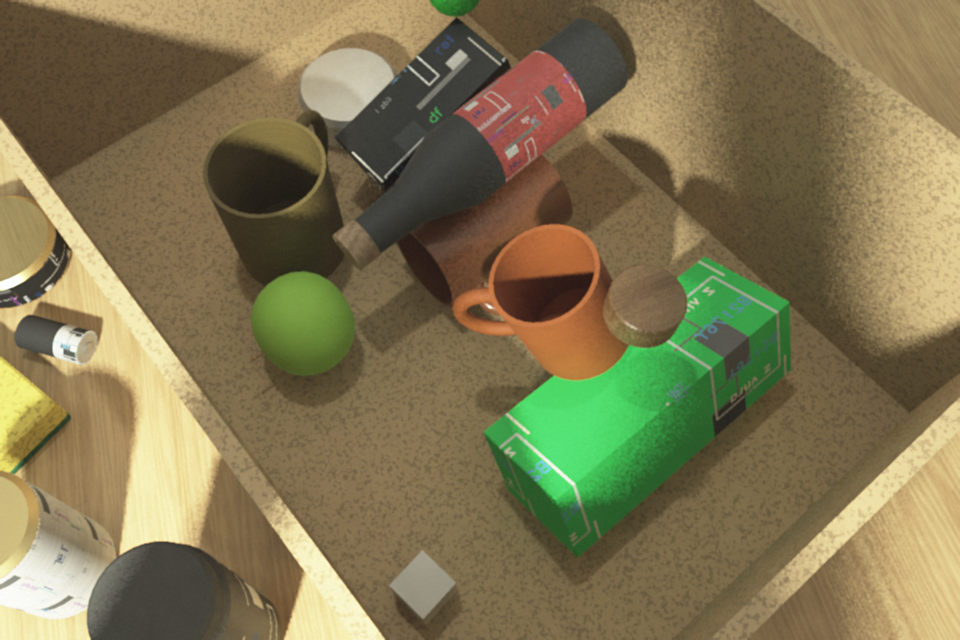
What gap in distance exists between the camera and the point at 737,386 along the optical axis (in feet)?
1.903

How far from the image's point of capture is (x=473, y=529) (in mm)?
597

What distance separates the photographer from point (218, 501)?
1.998ft

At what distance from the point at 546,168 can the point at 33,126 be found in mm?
396

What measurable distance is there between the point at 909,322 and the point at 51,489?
1.946 feet

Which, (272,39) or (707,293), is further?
(272,39)

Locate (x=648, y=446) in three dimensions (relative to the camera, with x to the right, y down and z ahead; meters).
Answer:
(0.105, 0.079, 0.547)

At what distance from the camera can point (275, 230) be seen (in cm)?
60.1

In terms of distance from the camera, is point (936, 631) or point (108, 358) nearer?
point (936, 631)

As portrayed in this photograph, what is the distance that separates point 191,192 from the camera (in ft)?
2.358

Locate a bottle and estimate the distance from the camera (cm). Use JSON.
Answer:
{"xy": [493, 137], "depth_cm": 58.2}

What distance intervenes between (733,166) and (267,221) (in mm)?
328

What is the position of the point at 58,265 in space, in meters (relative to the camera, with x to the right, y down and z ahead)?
(-0.324, -0.042, 0.675)

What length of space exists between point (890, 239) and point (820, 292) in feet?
0.306

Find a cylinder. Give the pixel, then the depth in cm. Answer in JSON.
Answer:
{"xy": [644, 306], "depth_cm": 49.4}

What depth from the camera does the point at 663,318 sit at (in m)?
0.492

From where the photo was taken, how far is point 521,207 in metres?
0.633

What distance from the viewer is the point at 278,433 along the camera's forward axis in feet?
2.058
